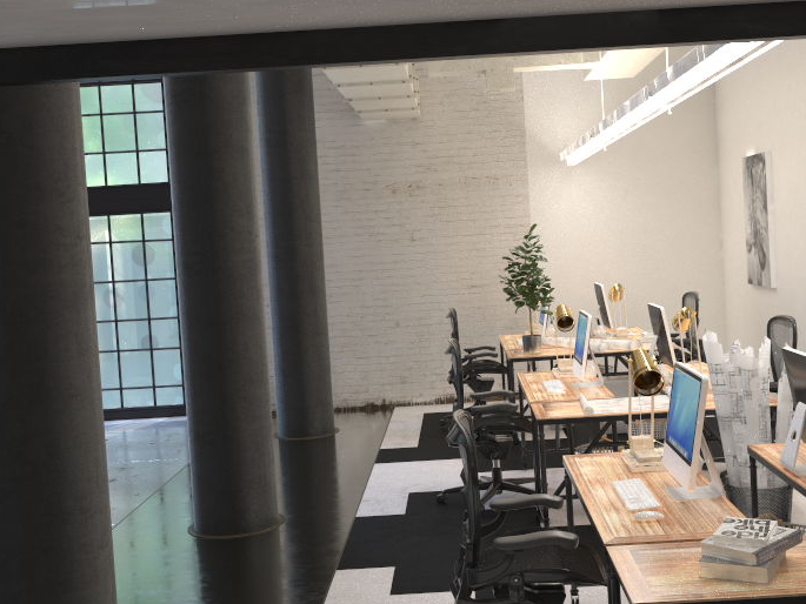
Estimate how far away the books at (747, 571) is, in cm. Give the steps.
Opposite edges: (699, 562), (784, 558)
Physical size ~ 25.7 cm
Size in pixels = sqrt((784 - 699)**2 + (562 - 558)**2) = 85 px
Focal length ~ 1040 px
Distance = focal length * physical size / size in pixels = 1040 * 25.7 / 85 = 314.4 cm
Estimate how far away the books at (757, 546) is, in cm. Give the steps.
Opposite edges: (701, 552), (802, 539)
Physical size ~ 30.5 cm
Size in pixels = sqrt((802 - 701)**2 + (552 - 539)**2) = 102 px
Distance = focal length * physical size / size in pixels = 1040 * 30.5 / 102 = 311.0 cm
